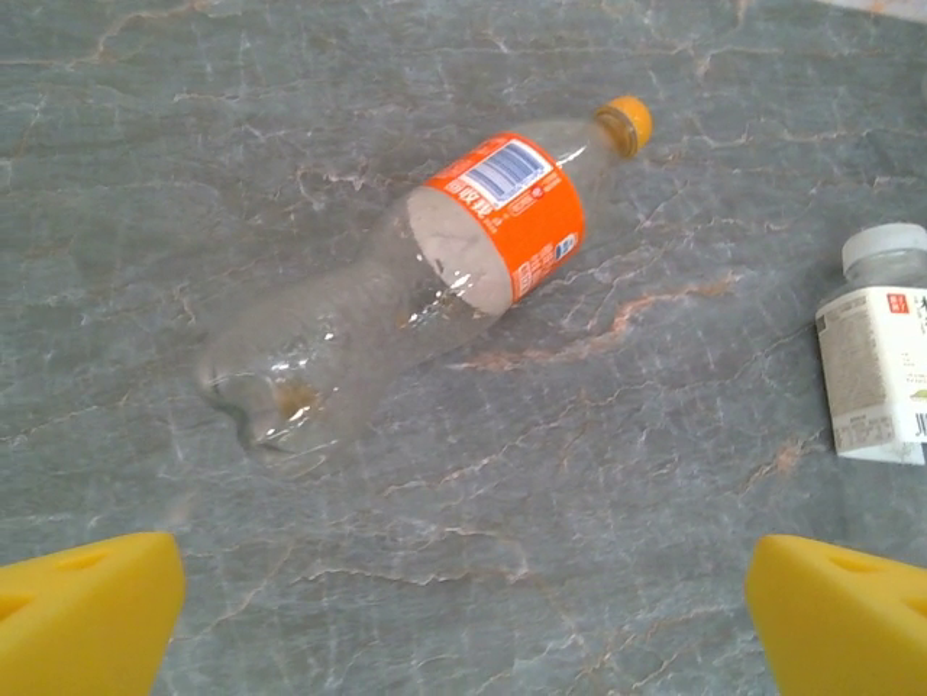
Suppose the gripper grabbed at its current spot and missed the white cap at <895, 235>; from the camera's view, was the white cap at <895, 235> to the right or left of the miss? right
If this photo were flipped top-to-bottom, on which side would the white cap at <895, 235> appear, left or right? right
